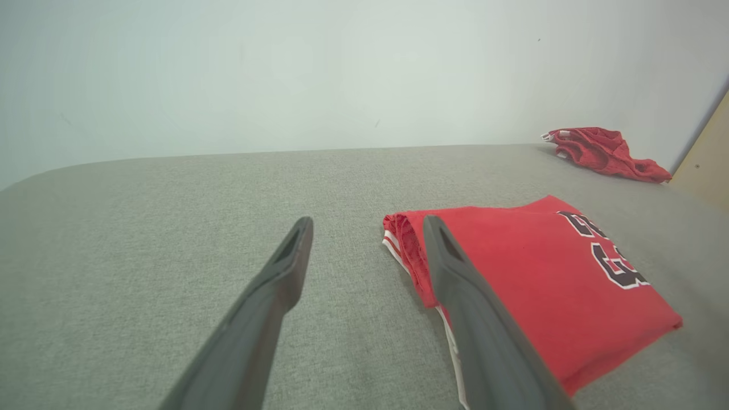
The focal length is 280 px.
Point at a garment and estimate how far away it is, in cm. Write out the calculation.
Pixel: (590, 312)
Opposite edges: (496, 207), (584, 385)
Apparent span = sqrt((584 - 496)**2 + (385 - 207)**2) = 199 px
Real span ~ 14.4 cm
Distance from the camera = focal length * real span / apparent span = 280 * 14.4 / 199 = 20.3 cm
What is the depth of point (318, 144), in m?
0.638
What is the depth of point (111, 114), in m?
0.504
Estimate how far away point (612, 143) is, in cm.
44.1
